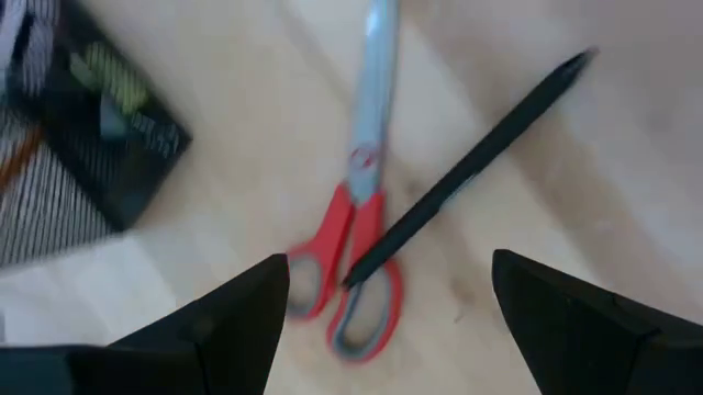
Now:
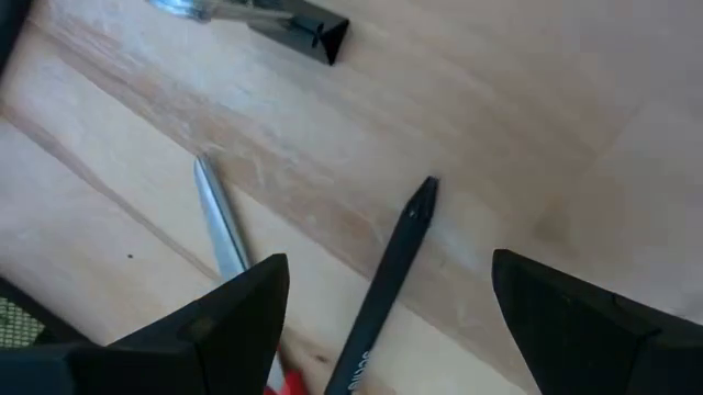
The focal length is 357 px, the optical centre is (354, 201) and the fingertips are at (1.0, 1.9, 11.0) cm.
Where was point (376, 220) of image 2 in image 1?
[518, 80]
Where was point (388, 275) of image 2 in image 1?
[502, 132]
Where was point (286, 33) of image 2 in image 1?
out of view
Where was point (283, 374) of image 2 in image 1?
[373, 191]
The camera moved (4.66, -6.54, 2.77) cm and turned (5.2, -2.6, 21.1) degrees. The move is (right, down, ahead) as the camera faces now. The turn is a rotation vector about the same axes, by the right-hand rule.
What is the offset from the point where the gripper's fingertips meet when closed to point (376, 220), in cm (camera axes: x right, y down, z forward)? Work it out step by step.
In image 1: (518, 80)
Lens distortion: small
With the camera's turn undone = (518, 80) rotated by (-5.2, 2.6, -21.1) degrees = (483, 60)
Shift in y = 60 - 220 = -160 px
Pixels from centre = 60 - 201 = -141 px
Depth = (focal length * move down - pixels from centre * move ahead) / shift = (357 * (-6.54) - (-141) * 2.77) / (-160) = (-2334.78 - (-390.57)) / (-160) = -1944.21 / (-160) = 12.2 cm
Right of the camera = (x - centre x) * depth / focal length = (376 - 354) * 12.2 / 357 = 0.8 cm
Down from the camera = (y - centre y) * depth / focal length = (220 - 201) * 12.2 / 357 = 0.6 cm
From the fingertips = (right, down, depth) - fingertips = (0.8, 0.6, 12.2) - (1.0, 1.9, 11.0) = (-0.2, -1.3, 1.2) cm
Between the fingers? maybe
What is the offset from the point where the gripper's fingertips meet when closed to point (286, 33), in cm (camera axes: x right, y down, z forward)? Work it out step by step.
In image 1: out of view, so can't triangulate
Depth ~ 10.3 cm
Right of the camera = (x - centre x) * depth / focal length = (286 - 354) * 10.3 / 357 = -2.0 cm
Down from the camera = (y - centre y) * depth / focal length = (33 - 201) * 10.3 / 357 = -4.8 cm
From the fingertips = (right, down, depth) - fingertips = (-2.0, -4.8, 10.3) - (1.0, 1.9, 11.0) = (-3.0, -6.7, -0.7) cm
Between the fingers? no
